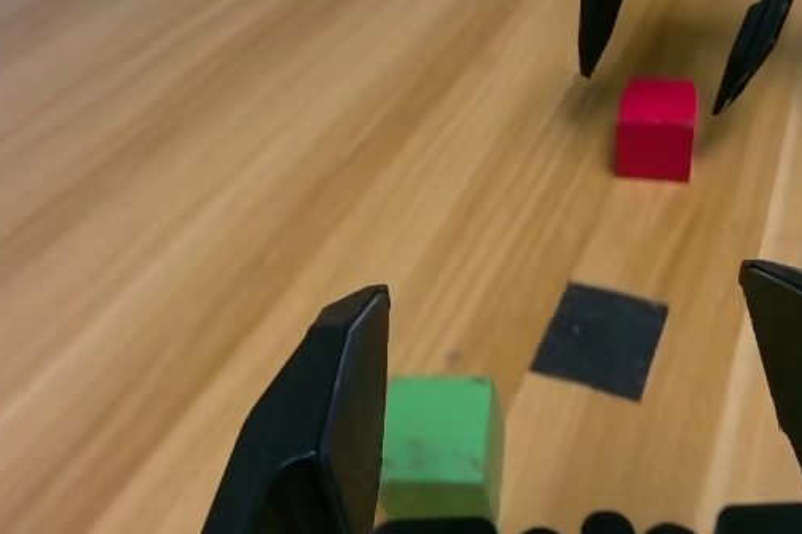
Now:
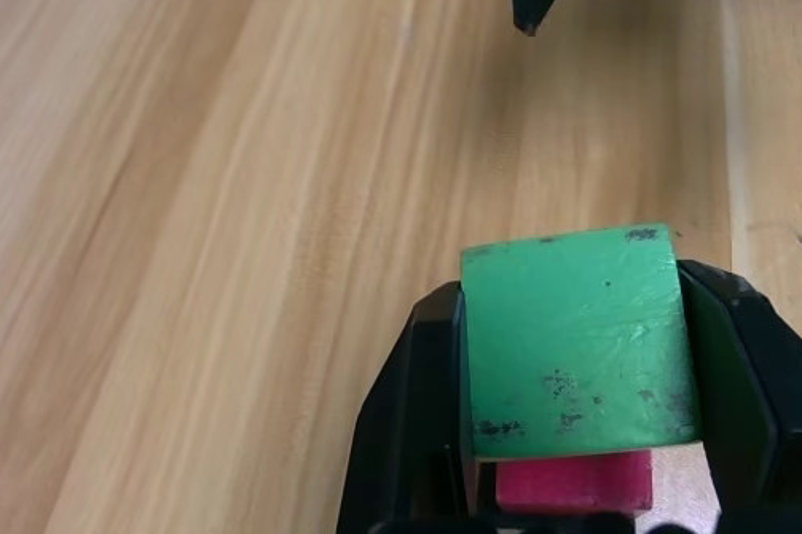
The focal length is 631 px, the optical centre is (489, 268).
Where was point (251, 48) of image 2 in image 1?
[456, 95]
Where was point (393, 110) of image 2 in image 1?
[538, 138]
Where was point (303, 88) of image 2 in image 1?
[483, 119]
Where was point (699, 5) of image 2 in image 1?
[772, 106]
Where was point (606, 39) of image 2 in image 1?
[698, 117]
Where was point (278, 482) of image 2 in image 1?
[407, 323]
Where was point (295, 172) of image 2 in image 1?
[466, 162]
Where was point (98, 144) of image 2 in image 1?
[348, 131]
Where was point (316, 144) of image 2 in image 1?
[483, 149]
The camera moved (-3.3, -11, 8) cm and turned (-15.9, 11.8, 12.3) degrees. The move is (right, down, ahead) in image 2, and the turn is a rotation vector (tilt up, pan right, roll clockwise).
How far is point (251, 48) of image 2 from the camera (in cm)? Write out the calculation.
Match in image 1: (456, 95)
Lens distortion: small
Corrected for the turn = (456, 95) rotated by (15.9, -11.8, -12.3) degrees = (245, -97)
Shift in y = -97 - 48 = -145 px
Pixels from centre = -97 - 268 = -365 px
Depth = (focal length · move down - pixels from centre · move ahead) / shift = (631 · (-11) - (-365) · 8) / (-145) = (-6941 - (-2920)) / (-145) = -4021 / (-145) = 27.7 cm
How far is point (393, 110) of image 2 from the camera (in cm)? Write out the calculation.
Match in image 1: (538, 138)
Lens distortion: small
Corrected for the turn = (538, 138) rotated by (15.9, -11.8, -12.3) degrees = (353, -57)
Shift in y = -57 - 110 = -167 px
Pixels from centre = -57 - 268 = -325 px
Depth = (focal length · move down - pixels from centre · move ahead) / shift = (631 · (-11) - (-325) · 8) / (-167) = (-6941 - (-2600)) / (-167) = -4341 / (-167) = 26.0 cm
